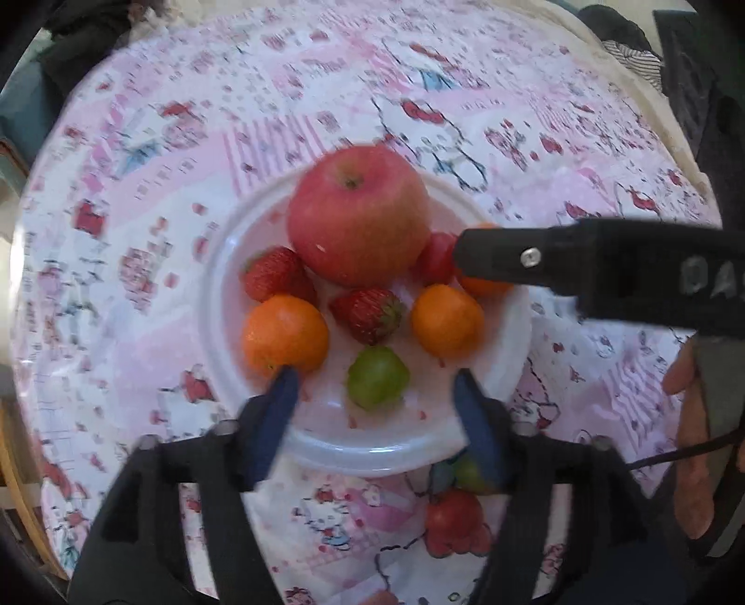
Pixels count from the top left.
| measured distance the big red apple near column 358, row 215 to the white plate near column 332, row 435 (cm) | 10.7 |
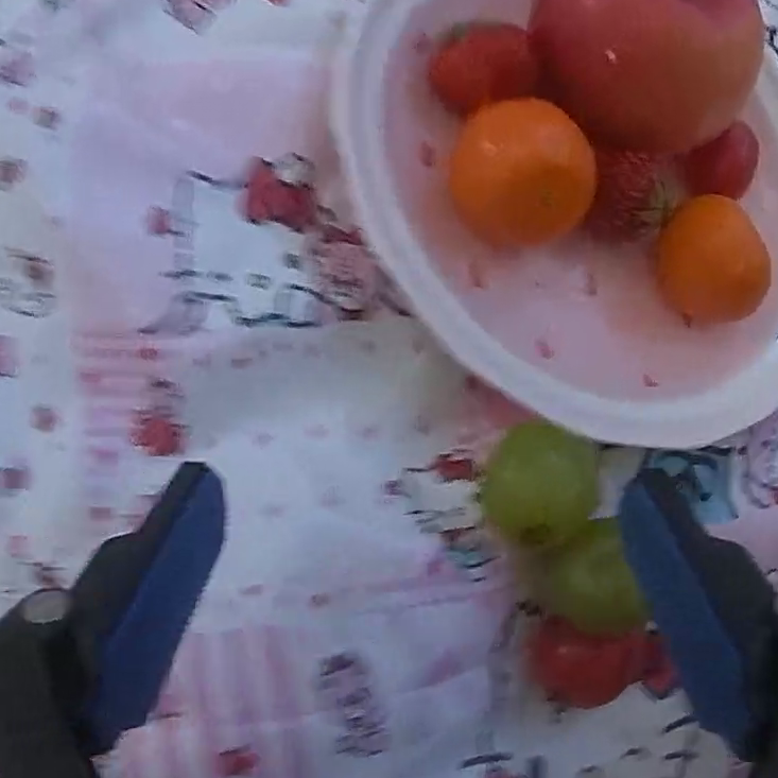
| measured distance the green grape near column 542, row 474 to the orange near column 524, row 172 (cm) | 8.0 |
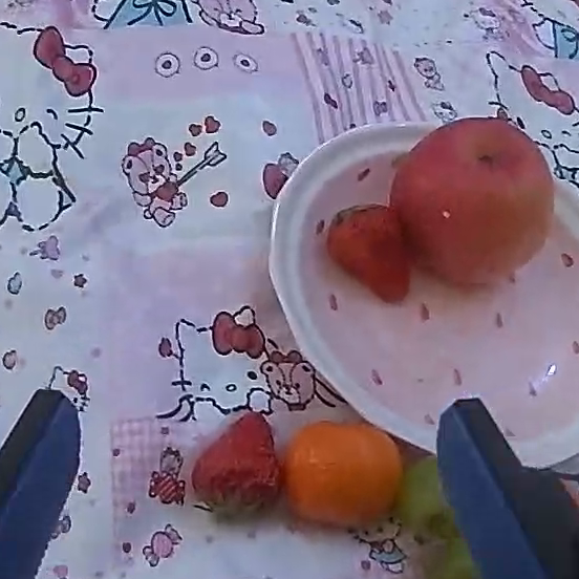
| measured distance the strawberry near column 365, row 237 to the orange fruit near column 342, row 469 (cm) | 11.6 |
